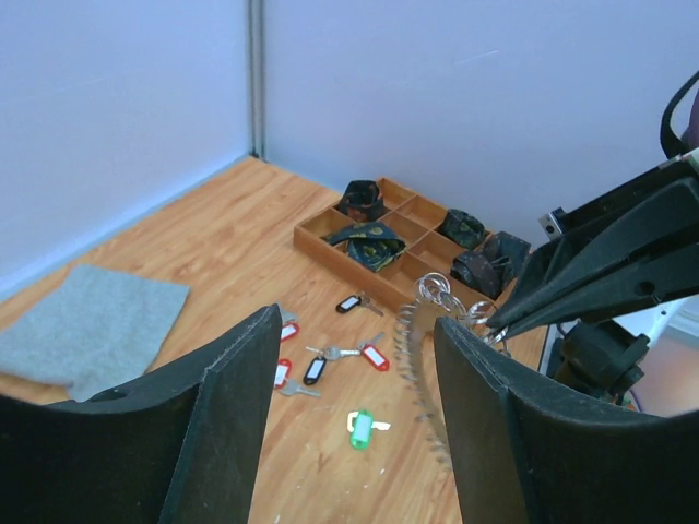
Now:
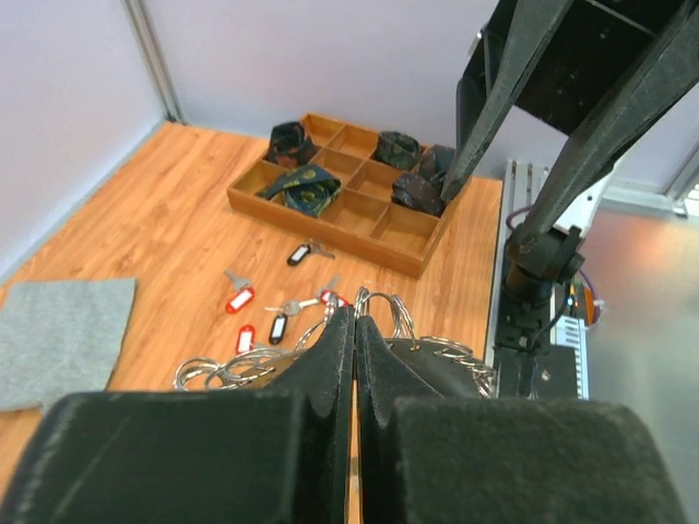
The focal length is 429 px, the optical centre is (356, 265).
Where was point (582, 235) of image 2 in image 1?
[649, 346]
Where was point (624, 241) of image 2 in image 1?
[678, 370]
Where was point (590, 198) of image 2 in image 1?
[664, 313]
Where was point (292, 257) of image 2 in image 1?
[341, 304]
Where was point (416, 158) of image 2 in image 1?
[480, 240]
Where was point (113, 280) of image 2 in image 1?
[168, 283]
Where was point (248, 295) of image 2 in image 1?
[292, 330]
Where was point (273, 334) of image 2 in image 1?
[309, 374]
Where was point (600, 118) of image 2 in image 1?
moved
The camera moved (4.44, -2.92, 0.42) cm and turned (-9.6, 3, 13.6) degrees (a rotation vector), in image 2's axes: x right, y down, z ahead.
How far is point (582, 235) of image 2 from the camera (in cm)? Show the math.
In image 1: (649, 346)
Lens distortion: small
Without the rotation = (649, 346) rotated by (9.6, -3, -13.6) degrees = (618, 207)
Shift in x = 618 - 582 = 36 px
Pixels from centre = 618 - 356 = 262 px
Depth = (focal length × move right - pixels from centre × move ahead) / shift = (429 × 4.44 - 262 × 0.42) / 36 = (1904.76 - 110.04) / 36 = 1794.72 / 36 = 49.9 cm
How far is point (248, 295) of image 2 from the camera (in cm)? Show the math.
In image 1: (292, 330)
Lens distortion: small
Without the rotation = (292, 330) rotated by (9.6, -3, -13.6) degrees = (279, 274)
Shift in x = 279 - 248 = 31 px
Pixels from centre = 279 - 356 = -77 px
Depth = (focal length × move right - pixels from centre × move ahead) / shift = (429 × 4.44 - (-77) × 0.42) / 31 = (1904.76 - (-32.34)) / 31 = 1937.1 / 31 = 62.5 cm
